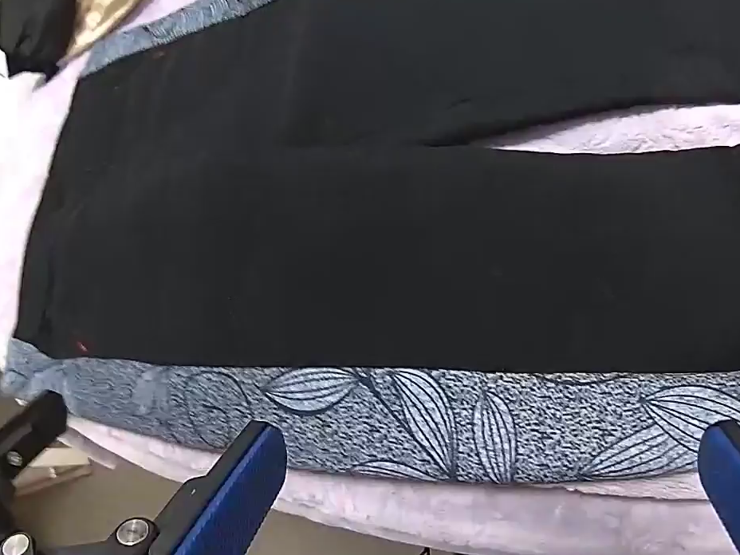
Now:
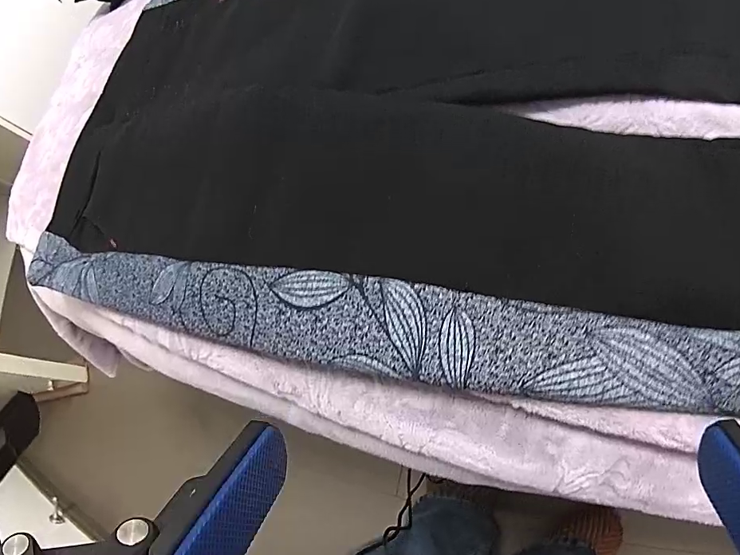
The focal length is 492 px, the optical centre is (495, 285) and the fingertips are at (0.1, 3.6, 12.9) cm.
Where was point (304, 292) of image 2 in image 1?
[303, 394]
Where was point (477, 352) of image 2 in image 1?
[520, 442]
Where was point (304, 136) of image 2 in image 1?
[271, 209]
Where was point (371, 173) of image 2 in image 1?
[357, 245]
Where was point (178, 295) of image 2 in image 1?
[161, 406]
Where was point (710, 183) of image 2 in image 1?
out of view
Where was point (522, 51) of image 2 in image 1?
[505, 71]
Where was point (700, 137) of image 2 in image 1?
[722, 145]
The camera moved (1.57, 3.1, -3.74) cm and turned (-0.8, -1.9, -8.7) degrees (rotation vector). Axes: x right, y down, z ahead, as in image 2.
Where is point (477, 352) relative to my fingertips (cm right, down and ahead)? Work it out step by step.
Same point in image 1: (520, 442)
Lens distortion: small
With the camera's turn undone = (520, 442) rotated by (0.8, 1.9, 8.7) degrees = (513, 438)
Shift in y = 438 - 352 = 86 px
Pixels from centre = 438 - 285 = 153 px
Depth = (focal length * move down - pixels from centre * move ahead) / shift = (492 * 3.1 - 153 * (-3.74)) / 86 = (1525.2 - (-572.22)) / 86 = 2097.42 / 86 = 24.4 cm
Right of the camera = (x - centre x) * depth / focal length = (477 - 495) * 24.4 / 492 = -0.9 cm
Down from the camera = (y - centre y) * depth / focal length = (352 - 285) * 24.4 / 492 = 3.3 cm
Offset = (right, down, depth) - fingertips = (-0.9, 3.3, 24.4) - (0.1, 3.6, 12.9) = (-1.0, -0.3, 11.5) cm
Between the fingers? no
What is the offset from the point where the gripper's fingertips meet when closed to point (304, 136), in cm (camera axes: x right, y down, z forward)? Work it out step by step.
Same point in image 1: (271, 209)
Lens distortion: too large to triangulate
Estimated depth ≈ 26.9 cm
Right of the camera ≈ -11.5 cm
Down from the camera ≈ -8.9 cm
Offset = (right, down, depth) - fingertips = (-11.5, -8.9, 26.9) - (0.1, 3.6, 12.9) = (-11.6, -12.5, 14.0) cm
Between the fingers? no
